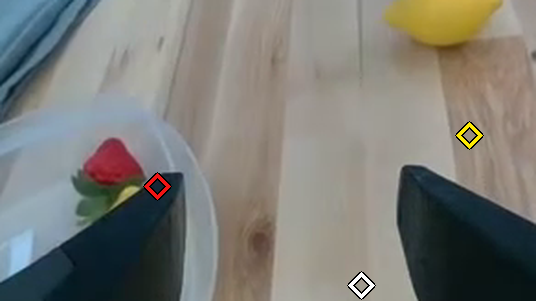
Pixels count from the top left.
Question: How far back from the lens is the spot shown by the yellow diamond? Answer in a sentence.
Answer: The camera sees the spot shown by the yellow diamond at a depth of 0.306 m.

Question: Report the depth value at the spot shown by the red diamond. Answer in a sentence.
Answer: The depth of the spot shown by the red diamond is 0.098 m.

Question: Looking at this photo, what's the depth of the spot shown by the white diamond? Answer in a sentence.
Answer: The distance from the camera to the spot shown by the white diamond is 0.273 m.

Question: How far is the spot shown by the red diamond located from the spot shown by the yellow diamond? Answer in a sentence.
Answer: From the spot shown by the red diamond to the spot shown by the yellow diamond it is 0.240 m.

